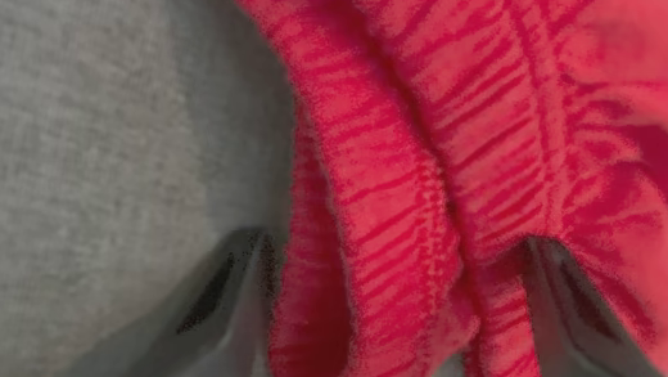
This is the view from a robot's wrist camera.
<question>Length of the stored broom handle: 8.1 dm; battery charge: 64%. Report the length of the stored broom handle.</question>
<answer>The stored broom handle is 8.1 dm long.</answer>
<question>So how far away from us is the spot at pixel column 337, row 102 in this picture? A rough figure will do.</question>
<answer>3 inches</answer>
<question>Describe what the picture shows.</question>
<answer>A close-up shows two dark gripper fingers at a red garment with a gathered elastic band, next to a grey woven surface.</answer>
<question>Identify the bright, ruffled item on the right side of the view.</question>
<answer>It is a red piece of fabric, likely a garment, with a gathered elastic band.</answer>
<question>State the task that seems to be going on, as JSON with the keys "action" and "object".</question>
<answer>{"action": "grasping or handling", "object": "red garment with an elastic band"}</answer>
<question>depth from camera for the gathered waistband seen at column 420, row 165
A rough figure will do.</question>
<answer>3 inches</answer>
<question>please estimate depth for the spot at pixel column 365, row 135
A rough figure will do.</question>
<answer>3 inches</answer>
